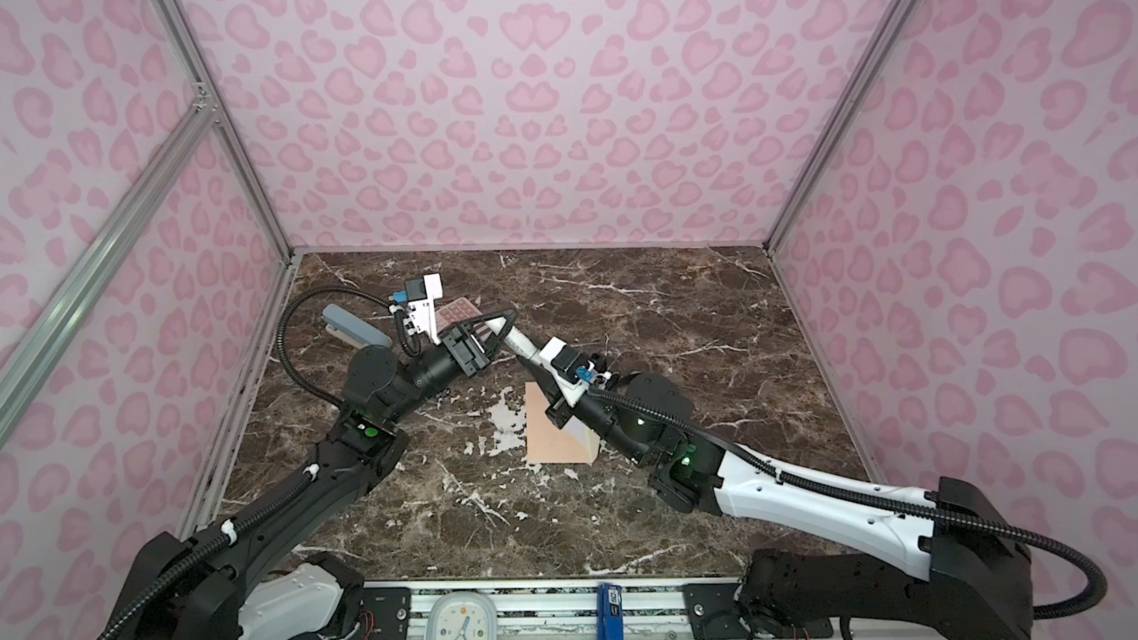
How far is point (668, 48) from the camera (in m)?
0.92
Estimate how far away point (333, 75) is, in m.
0.95
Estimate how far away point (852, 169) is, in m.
1.01
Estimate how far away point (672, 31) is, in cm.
89.7
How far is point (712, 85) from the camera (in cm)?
96.9
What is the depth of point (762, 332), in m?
1.07
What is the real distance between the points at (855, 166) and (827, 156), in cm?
5.7
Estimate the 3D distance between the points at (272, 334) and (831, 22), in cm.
122.4
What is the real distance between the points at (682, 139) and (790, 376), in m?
0.52
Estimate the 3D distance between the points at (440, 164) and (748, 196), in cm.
69.9
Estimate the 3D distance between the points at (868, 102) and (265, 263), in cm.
129.9
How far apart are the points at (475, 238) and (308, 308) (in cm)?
41.9
